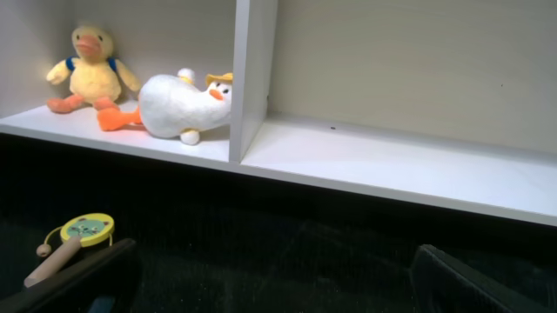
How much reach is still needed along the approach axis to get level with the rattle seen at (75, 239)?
About 0.138 meters along the axis.
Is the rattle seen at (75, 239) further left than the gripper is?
Yes.
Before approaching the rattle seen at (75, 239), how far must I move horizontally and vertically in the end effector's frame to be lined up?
The gripper should go 0.209 meters to the left and 0.135 meters down.
